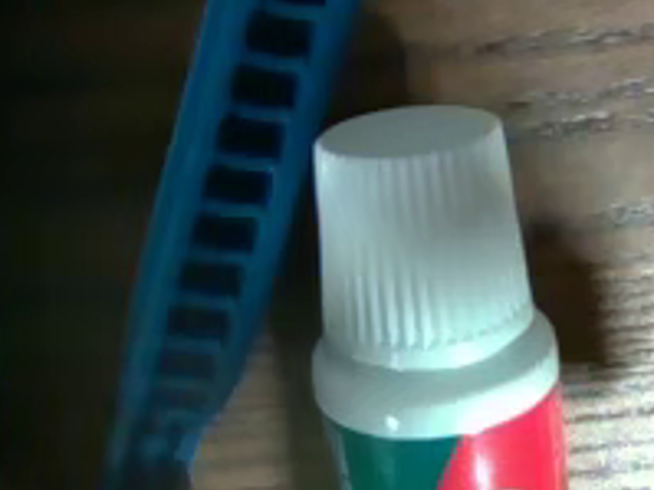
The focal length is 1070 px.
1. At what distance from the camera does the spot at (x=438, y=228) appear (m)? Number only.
0.086
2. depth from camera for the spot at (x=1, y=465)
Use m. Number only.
0.110
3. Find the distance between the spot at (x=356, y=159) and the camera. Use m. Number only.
0.088
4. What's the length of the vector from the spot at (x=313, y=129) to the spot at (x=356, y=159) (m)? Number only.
0.008
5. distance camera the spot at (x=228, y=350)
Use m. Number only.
0.101
